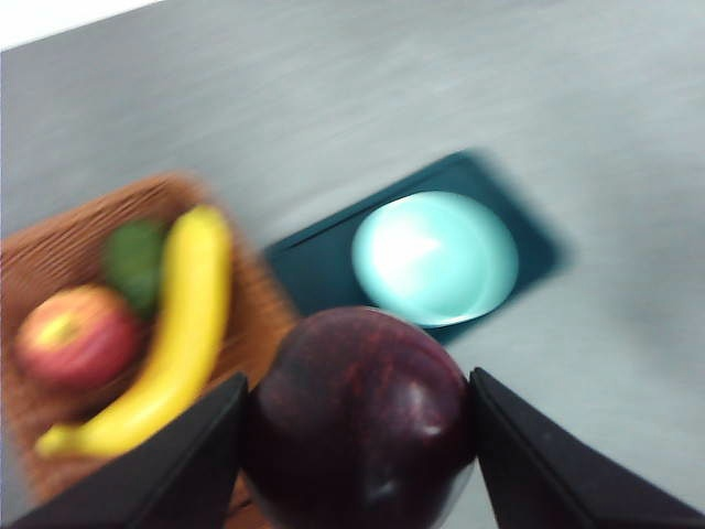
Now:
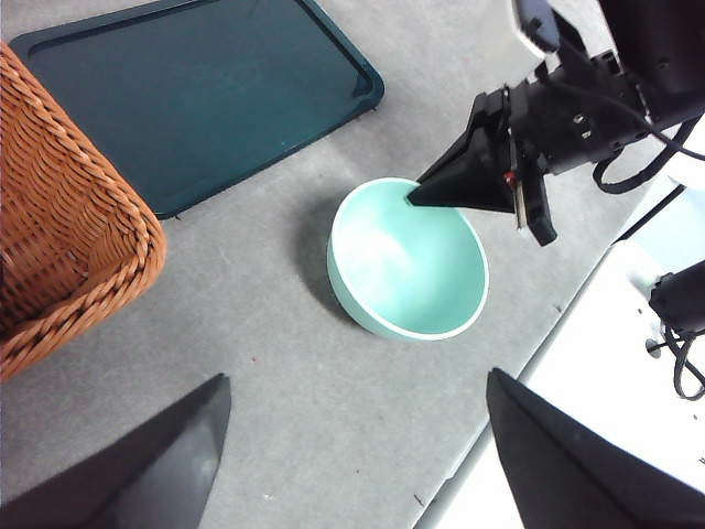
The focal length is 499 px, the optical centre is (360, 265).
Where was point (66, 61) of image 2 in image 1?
[304, 260]
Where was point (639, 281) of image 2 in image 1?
out of view
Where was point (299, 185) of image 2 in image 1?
[479, 362]
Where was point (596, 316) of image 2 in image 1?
out of view
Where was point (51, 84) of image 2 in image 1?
[293, 282]
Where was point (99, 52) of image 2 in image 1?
[327, 249]
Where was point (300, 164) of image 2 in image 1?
[481, 341]
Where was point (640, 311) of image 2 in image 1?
out of view
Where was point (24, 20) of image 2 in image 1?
[277, 226]
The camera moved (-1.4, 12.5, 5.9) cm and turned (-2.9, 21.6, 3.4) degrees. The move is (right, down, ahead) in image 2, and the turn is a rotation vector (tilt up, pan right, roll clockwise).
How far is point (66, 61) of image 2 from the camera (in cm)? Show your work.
In image 1: (304, 260)
Lens distortion: small
Without the rotation = (304, 260) rotated by (2.9, -21.6, -3.4) degrees = (93, 242)
Parallax in y = 242 − 61 = 181 px
Pixels from centre = 242 − 265 = -23 px
Depth = (focal length × move down − pixels from centre × move ahead) / parallax = (499 × 12.5 − (-23) × 5.9) / 181 = (6237.5 − (-135.7)) / 181 = 6373.2 / 181 = 35.2 cm
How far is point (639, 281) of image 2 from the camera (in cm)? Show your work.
In image 1: out of view, so can't triangulate
Depth by eye ≈ 51.7 cm
